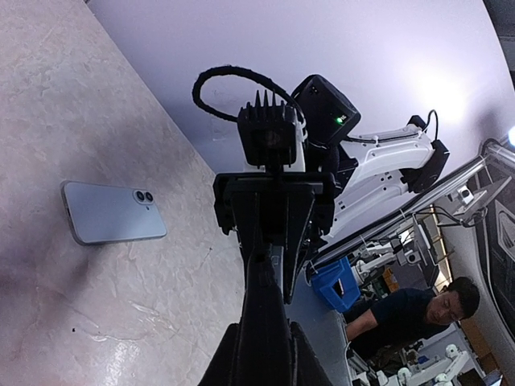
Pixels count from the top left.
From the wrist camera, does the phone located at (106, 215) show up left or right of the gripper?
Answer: Left!
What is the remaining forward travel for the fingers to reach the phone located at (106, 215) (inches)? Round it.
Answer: About 7 in along the axis.
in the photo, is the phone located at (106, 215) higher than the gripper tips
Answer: Yes.
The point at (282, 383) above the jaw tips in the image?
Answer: No.
